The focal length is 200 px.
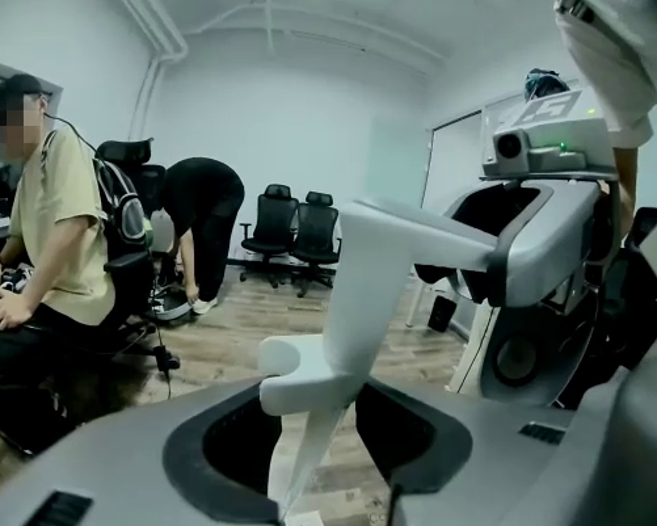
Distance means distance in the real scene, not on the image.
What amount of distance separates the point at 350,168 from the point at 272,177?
1.02m

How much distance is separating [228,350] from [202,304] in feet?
1.71

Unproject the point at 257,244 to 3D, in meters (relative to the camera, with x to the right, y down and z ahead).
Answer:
(-0.740, -0.198, 2.006)

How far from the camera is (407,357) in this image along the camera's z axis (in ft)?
4.19

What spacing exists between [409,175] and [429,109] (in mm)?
1133

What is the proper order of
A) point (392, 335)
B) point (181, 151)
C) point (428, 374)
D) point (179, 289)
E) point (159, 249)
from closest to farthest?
point (428, 374) → point (179, 289) → point (392, 335) → point (181, 151) → point (159, 249)

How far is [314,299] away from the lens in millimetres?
1968

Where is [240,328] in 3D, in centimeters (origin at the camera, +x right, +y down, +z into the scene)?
(-61.0, 45.0, 125.6)

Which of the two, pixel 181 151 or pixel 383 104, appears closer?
pixel 181 151

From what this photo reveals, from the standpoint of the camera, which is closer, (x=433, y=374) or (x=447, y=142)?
(x=433, y=374)

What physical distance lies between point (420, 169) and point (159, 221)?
3.70 metres

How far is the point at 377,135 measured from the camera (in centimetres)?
247.2

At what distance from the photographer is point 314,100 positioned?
7.259 ft

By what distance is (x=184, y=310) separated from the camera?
3.766 feet

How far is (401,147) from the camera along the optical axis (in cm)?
255.3

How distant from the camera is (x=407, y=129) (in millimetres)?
2516

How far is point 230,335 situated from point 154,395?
597 millimetres

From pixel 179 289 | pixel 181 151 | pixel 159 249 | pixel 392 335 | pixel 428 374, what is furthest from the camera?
pixel 159 249

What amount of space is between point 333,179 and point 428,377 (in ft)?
7.83

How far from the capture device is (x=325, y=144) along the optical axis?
7.824ft

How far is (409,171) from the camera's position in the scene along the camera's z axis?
263.3cm

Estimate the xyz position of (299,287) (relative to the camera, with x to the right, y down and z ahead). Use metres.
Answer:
(-0.326, 0.280, 2.199)

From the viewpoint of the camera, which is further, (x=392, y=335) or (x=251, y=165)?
(x=251, y=165)
